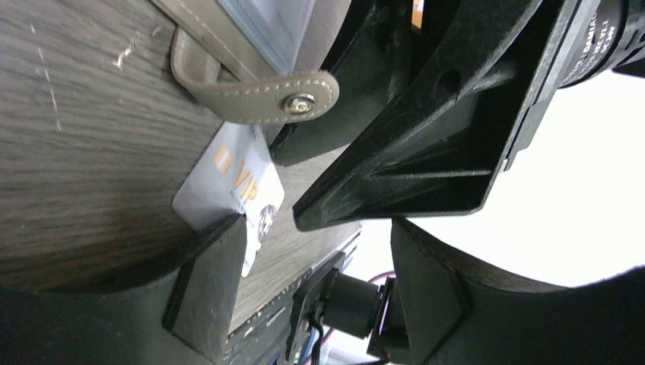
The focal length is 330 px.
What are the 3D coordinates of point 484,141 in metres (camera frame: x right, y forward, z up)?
(0.061, 0.123, 0.017)

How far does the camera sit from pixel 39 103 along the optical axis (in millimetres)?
62

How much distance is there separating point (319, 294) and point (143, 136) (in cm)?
30.1

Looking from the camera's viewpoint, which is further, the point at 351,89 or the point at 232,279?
the point at 351,89

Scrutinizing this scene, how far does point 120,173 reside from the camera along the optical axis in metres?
0.084

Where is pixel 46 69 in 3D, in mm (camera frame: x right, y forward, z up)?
(-52, 62, 22)

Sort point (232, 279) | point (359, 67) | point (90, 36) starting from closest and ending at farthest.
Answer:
point (90, 36)
point (232, 279)
point (359, 67)

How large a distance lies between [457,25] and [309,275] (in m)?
0.281

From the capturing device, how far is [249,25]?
10.5 cm

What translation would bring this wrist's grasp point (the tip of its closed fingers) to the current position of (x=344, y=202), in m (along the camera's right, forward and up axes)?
(0.011, -0.015, 0.011)

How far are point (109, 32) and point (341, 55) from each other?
94mm

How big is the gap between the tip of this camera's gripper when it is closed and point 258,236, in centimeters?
4.7

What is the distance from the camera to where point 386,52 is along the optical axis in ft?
0.485

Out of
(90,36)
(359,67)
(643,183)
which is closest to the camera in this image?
(90,36)

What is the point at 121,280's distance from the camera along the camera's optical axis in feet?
0.250

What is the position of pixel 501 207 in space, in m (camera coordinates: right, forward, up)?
(0.340, 0.620, -0.043)

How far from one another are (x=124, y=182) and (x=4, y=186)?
0.026 metres

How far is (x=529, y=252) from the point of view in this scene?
0.615m

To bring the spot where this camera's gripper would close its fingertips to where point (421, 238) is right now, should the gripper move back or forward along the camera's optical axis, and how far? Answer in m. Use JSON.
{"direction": "back", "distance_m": 0.039}

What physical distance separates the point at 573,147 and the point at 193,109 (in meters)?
0.685

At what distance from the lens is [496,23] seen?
87mm

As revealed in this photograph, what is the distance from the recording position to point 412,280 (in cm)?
11.2

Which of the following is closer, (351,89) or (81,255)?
(81,255)

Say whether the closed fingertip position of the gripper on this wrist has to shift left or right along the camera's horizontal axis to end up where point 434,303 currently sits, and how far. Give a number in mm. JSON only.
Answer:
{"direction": "right", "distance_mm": 34}

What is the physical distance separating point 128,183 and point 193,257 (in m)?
0.026

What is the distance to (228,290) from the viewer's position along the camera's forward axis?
121 millimetres

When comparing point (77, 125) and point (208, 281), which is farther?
point (208, 281)
